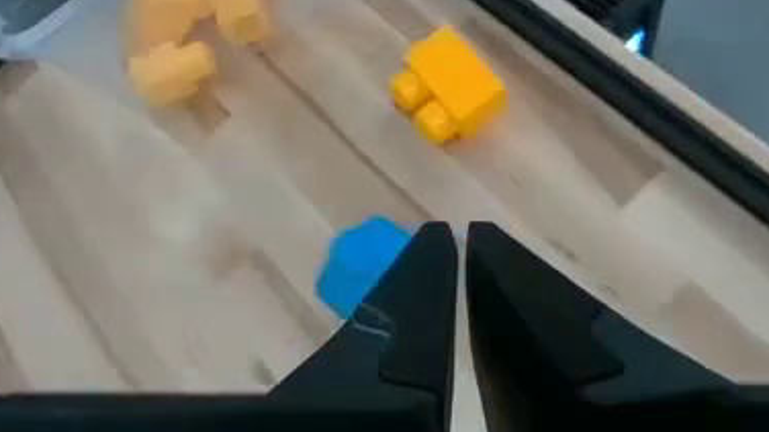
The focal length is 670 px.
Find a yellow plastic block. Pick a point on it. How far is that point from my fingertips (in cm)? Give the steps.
Where the fingertips would meet: pixel (472, 256), depth ≈ 10.9 cm
Yellow plastic block: pixel (172, 68), depth ≈ 48.4 cm
Forward = object depth - fingertip depth = 48.4 - 10.9 = 37.5 cm
Right of the fingertips ≈ -18.1 cm
Down from the fingertips ≈ -7.2 cm
Straight-line distance = sqrt(forward^2 + right^2 + down^2) = sqrt(37.5^2 + (-18.1)^2 + (-7.2)^2) = 42.3 cm
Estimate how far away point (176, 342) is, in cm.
43.4
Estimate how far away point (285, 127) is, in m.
0.482
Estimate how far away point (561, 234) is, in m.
0.409
